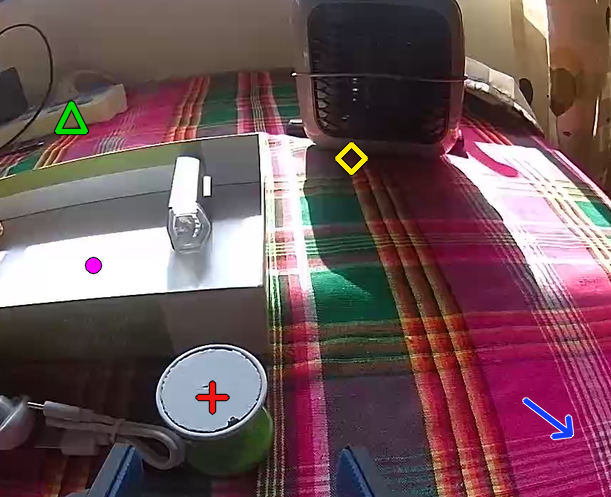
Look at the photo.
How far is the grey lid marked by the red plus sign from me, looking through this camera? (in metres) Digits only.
0.118
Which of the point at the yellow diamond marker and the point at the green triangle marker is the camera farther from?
point at the green triangle marker
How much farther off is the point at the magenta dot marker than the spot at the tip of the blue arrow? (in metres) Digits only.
0.082
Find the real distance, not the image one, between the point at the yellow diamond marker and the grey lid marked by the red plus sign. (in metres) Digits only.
0.232
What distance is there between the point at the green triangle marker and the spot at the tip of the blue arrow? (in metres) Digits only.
0.518
